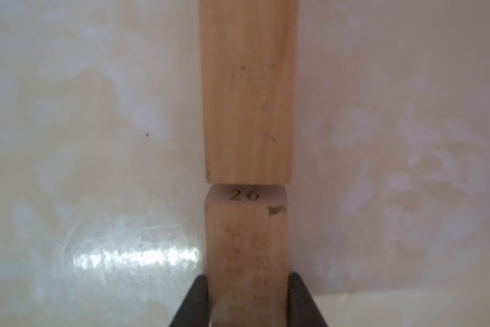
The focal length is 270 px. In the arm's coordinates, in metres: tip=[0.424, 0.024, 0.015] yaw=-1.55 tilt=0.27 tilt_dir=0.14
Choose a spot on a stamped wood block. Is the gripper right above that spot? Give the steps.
Stamped wood block: pixel (247, 229)
Spot straight below the gripper: (244, 290)
Gap right in the image: about 0.002 m
Gap up in the image: about 0.030 m
Image right, in the arm's axes = (cos(yaw), sin(yaw)) = (cos(-1.55), sin(-1.55)) = (0.021, -1.000)
Image up, in the arm's axes = (-sin(yaw), cos(yaw)) = (1.000, 0.021)
Move = gap right * image right + gap up * image up = 0.002 * (0.021, -1.000) + 0.030 * (1.000, 0.021) = (0.030, -0.001) m
Target = tip + move = (0.424, 0.024) + (0.030, -0.001) = (0.454, 0.023) m
Distance to move = sqrt(0.030^2 + (-0.001)^2) = 0.030 m
Lined up (within 0.02 m)? 0.030 >= 0.02, so no
